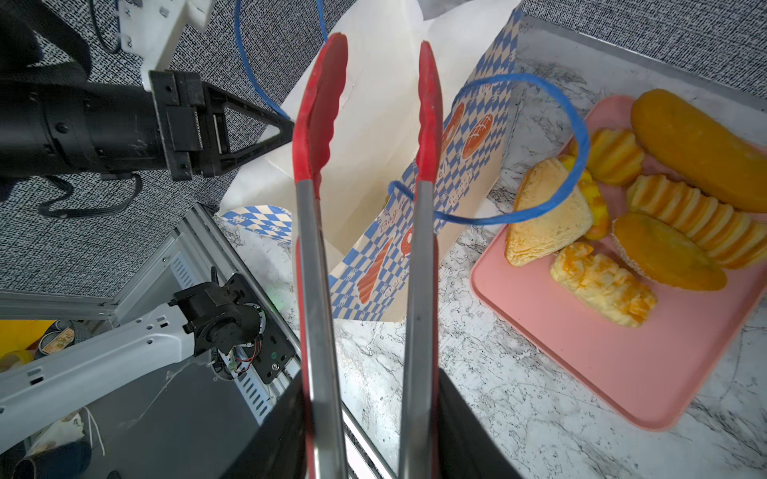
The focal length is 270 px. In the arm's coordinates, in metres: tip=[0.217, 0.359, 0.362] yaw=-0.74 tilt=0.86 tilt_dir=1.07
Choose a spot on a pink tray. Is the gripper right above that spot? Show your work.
Pink tray: at (645, 368)
Going straight down, the gripper lands at: (430, 348)
Gap right in the image ≈ 0.262 m
Gap up in the image ≈ -0.022 m
Image right, in the arm's axes = (cos(yaw), sin(yaw)) = (cos(-0.74), sin(-0.74)) = (0.738, -0.674)
Image up, in the arm's axes = (-sin(yaw), cos(yaw)) = (0.674, 0.738)
Move = gap right × image right + gap up × image up = 0.262 × (0.738, -0.674) + (-0.022) × (0.674, 0.738) = (0.179, -0.193) m
Target = tip + move = (0.217, 0.359) + (0.179, -0.193) = (0.396, 0.166) m
Length of the move = √(0.179² + (-0.193)²) = 0.263 m
Lined up (within 0.02 m)? 0.263 ≥ 0.02, so no
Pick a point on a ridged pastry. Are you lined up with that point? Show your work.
Ridged pastry: at (600, 283)
Going straight down, the gripper lands at: (430, 348)
Gap right in the image ≈ 0.217 m
Gap up in the image ≈ 0.071 m
Image right, in the arm's axes = (cos(yaw), sin(yaw)) = (cos(-0.74), sin(-0.74)) = (0.738, -0.674)
Image up, in the arm's axes = (-sin(yaw), cos(yaw)) = (0.674, 0.738)
Move = gap right × image right + gap up × image up = 0.217 × (0.738, -0.674) + 0.071 × (0.674, 0.738) = (0.208, -0.094) m
Target = tip + move = (0.217, 0.359) + (0.208, -0.094) = (0.425, 0.265) m
Length of the move = √(0.208² + (-0.094)²) = 0.228 m
Lined up (within 0.02 m)? 0.228 ≥ 0.02, so no
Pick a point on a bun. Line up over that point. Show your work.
Bun: at (536, 236)
Going straight down, the gripper lands at: (430, 348)
Gap right in the image ≈ 0.160 m
Gap up in the image ≈ 0.136 m
Image right, in the arm's axes = (cos(yaw), sin(yaw)) = (cos(-0.74), sin(-0.74)) = (0.738, -0.674)
Image up, in the arm's axes = (-sin(yaw), cos(yaw)) = (0.674, 0.738)
Move = gap right × image right + gap up × image up = 0.160 × (0.738, -0.674) + 0.136 × (0.674, 0.738) = (0.210, -0.007) m
Target = tip + move = (0.217, 0.359) + (0.210, -0.007) = (0.427, 0.352) m
Length of the move = √(0.210² + (-0.007)²) = 0.210 m
Lined up before the move (within 0.02 m)? 0.210 ≥ 0.02, so no
